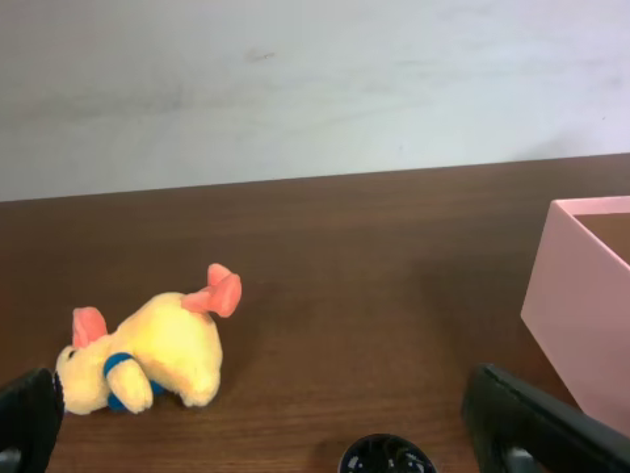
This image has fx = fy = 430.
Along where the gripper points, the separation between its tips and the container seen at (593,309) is 12.6 centimetres.
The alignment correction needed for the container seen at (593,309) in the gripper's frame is 18.6 centimetres to the right and 6.9 centimetres down.
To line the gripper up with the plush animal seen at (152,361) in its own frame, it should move 7.5 centimetres to the left and 12.8 centimetres down.
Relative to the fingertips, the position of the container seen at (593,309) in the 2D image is higher.
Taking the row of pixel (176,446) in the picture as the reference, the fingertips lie above it.
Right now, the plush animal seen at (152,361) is 20.9 centimetres from the gripper tips.
